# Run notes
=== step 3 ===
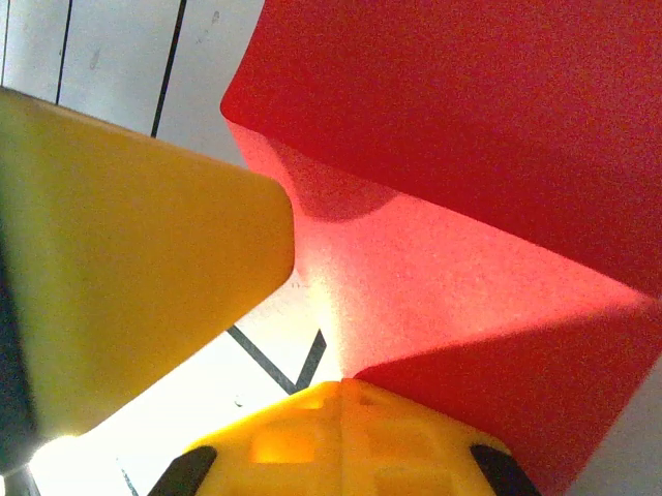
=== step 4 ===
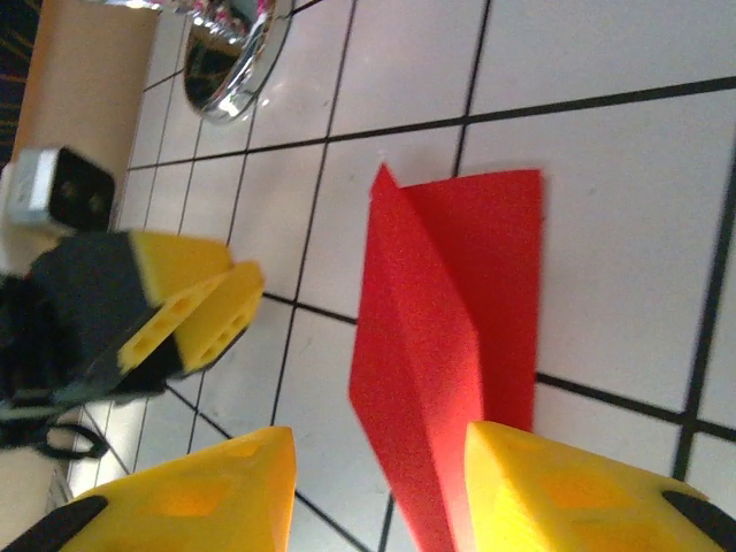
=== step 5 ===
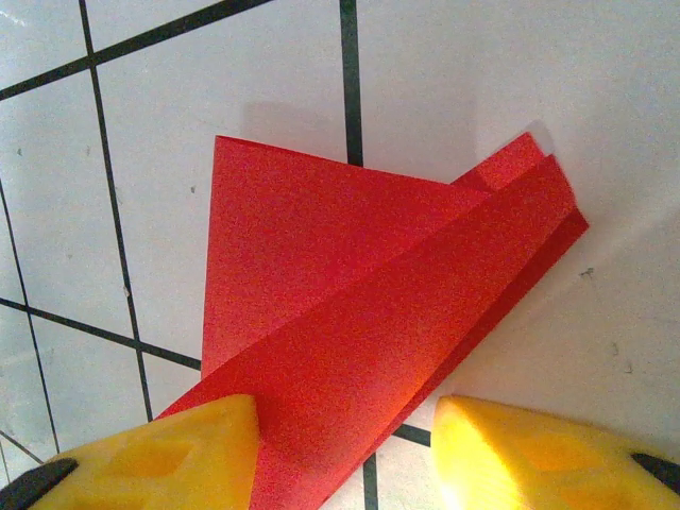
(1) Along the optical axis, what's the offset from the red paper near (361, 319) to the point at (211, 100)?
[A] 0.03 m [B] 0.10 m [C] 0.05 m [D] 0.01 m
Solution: [A]
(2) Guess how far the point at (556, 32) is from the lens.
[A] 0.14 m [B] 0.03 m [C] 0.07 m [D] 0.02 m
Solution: [C]
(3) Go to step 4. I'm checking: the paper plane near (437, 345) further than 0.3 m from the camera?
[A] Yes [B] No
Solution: [B]
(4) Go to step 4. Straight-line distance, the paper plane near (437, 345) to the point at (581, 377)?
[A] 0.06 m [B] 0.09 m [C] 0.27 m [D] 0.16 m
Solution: [A]
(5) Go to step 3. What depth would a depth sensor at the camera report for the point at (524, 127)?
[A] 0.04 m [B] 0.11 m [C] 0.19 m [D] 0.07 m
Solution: [D]
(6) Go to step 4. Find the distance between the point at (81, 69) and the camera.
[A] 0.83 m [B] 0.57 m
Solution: [B]
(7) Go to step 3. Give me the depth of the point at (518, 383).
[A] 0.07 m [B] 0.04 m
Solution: [A]
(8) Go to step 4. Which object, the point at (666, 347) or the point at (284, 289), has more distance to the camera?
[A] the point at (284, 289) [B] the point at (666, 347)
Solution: [A]
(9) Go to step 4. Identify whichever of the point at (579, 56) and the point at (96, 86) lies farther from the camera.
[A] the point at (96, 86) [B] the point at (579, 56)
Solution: [A]
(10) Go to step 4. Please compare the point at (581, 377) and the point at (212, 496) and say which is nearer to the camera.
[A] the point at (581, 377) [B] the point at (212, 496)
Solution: [B]
